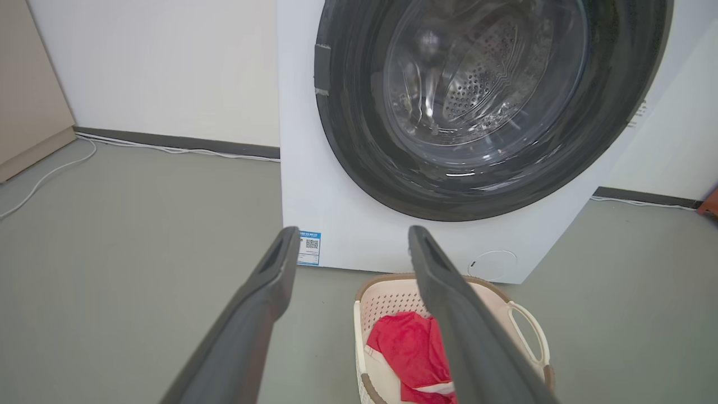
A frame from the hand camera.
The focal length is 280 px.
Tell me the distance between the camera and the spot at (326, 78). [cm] 37.6
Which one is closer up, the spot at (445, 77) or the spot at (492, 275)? spot at (445, 77)
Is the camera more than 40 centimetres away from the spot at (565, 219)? Yes.
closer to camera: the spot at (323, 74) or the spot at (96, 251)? spot at (323, 74)
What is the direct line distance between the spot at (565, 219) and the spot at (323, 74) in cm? 55.5
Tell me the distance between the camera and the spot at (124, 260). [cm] 62.7
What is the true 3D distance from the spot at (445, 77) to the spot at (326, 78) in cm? 19.8
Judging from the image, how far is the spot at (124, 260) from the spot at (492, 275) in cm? 88.0
